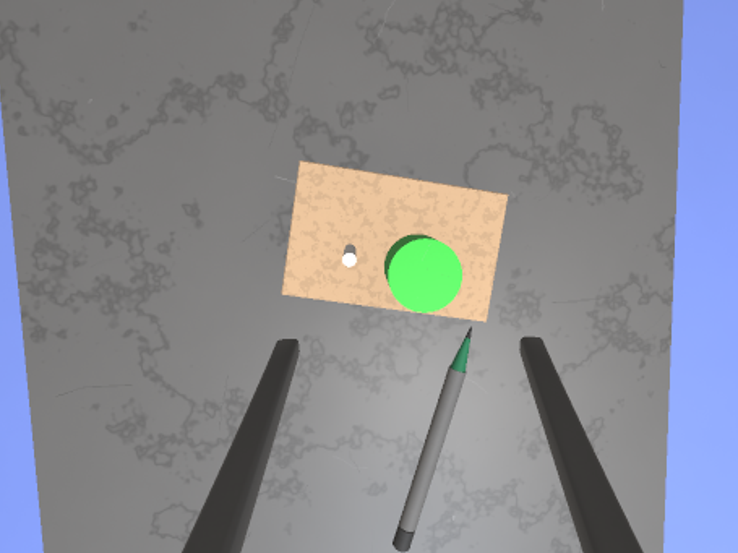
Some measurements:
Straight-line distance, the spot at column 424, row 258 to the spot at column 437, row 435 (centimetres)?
roughly 10.8 cm
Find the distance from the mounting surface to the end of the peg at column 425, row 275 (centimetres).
roughly 2.9 cm
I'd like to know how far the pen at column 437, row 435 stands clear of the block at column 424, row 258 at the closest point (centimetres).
roughly 0.8 cm
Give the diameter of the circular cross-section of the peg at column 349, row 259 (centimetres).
roughly 0.5 cm
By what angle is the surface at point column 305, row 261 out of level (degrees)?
roughly 0 deg
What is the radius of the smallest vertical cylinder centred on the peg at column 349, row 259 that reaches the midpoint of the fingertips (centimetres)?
roughly 2.6 cm
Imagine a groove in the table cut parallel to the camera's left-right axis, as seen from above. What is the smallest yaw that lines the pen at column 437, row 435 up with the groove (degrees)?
roughly 73 deg
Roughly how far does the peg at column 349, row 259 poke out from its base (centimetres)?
roughly 4.0 cm
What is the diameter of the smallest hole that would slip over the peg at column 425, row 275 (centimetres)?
roughly 3.1 cm
